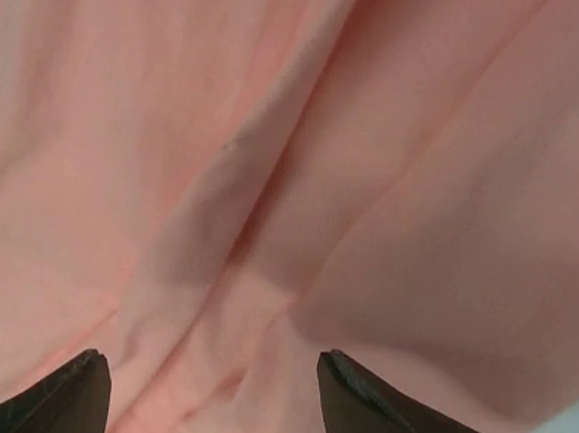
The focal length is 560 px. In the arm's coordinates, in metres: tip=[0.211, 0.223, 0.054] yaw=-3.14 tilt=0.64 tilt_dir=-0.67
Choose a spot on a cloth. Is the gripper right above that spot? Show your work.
Cloth: at (245, 159)
Going straight down, the gripper lands at: (265, 308)
Error right in the picture ≈ -0.004 m
Error up in the picture ≈ 0.048 m
Picture right, in the arm's axes = (cos(yaw), sin(yaw)) = (cos(-3.14), sin(-3.14)) = (-1.000, -0.002)
Picture up, in the arm's axes = (-sin(yaw), cos(yaw)) = (0.002, -1.000)
Move = error right * picture right + error up * picture up = -0.004 * (-1.000, -0.002) + 0.048 * (0.002, -1.000) = (0.004, -0.048) m
Target = tip + move = (0.211, 0.223) + (0.004, -0.048) = (0.215, 0.175) m
Length of the move = sqrt(0.004^2 + (-0.048)^2) = 0.048 m
Lined up (within 0.02 m)? 0.048 >= 0.02, so no
